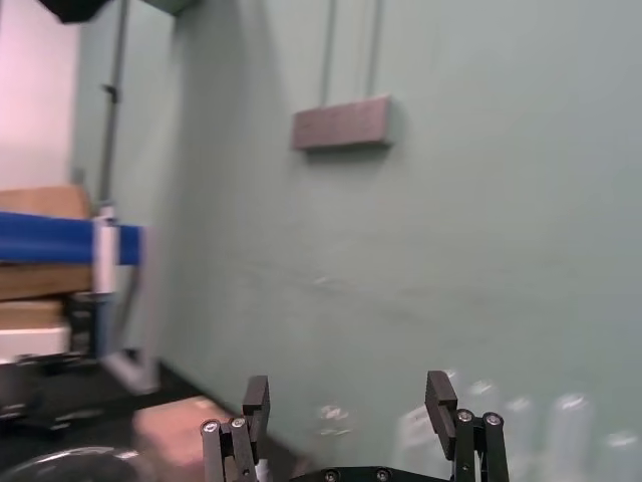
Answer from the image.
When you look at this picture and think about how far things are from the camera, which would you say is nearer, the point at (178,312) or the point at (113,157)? The point at (178,312)
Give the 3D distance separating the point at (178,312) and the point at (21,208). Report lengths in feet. 3 feet
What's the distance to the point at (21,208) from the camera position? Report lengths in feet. 5 feet
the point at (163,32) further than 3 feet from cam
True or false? True
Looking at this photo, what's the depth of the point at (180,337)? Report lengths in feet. 4 feet
